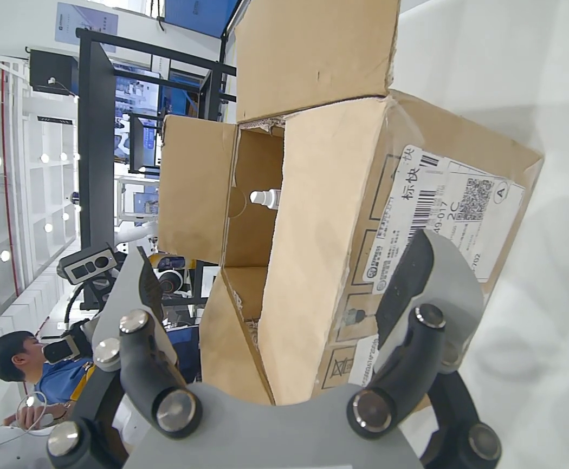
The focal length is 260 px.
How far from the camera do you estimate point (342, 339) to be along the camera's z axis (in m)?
0.15

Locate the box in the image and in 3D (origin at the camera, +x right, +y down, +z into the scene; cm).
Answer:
(327, 178), at (2.4, -3.0, 14.4)

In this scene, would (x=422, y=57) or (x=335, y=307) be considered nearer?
(x=335, y=307)

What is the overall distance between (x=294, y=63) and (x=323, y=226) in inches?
4.76

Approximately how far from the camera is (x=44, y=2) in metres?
2.31

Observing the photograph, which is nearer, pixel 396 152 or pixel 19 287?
pixel 396 152

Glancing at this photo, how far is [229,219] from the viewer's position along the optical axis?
41.8 cm

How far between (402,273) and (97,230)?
0.93m

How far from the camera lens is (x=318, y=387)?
160 mm

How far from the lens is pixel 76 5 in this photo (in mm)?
2429

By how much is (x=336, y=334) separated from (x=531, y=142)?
19.9cm

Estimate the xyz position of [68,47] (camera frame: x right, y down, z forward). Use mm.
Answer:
(-2371, -2020, 2569)

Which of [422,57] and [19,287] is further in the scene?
[19,287]

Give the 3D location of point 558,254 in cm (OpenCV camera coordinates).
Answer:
(18.8, 1.5, 16.5)

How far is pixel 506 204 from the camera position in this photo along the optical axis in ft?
0.55

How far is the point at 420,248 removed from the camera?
88 millimetres

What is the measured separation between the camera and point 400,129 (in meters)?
0.11

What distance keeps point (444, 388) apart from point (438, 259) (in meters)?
0.04

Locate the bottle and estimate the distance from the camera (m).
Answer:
(265, 199), 0.334 m
